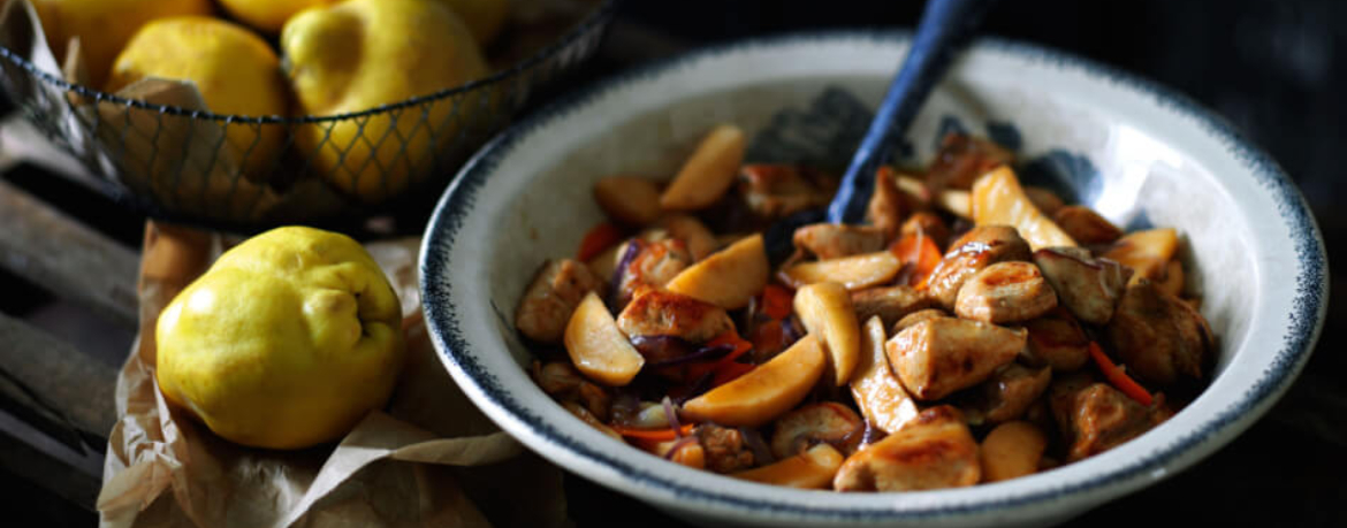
real-world larger the chicken and fruit stir fry/the cooked chicken piece seen at 916,457 = the chicken and fruit stir fry
the chicken and fruit stir fry depth estimate = 581 mm
grip width for the quince fruit in basket seen at 282,341 = 81 mm
the quince fruit in basket seen at 282,341 depth estimate = 543 mm
depth at the cooked chicken piece seen at 916,457 = 515 mm
the quince fruit in basket seen at 282,341 ↔ the cooked chicken piece seen at 916,457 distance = 204 mm
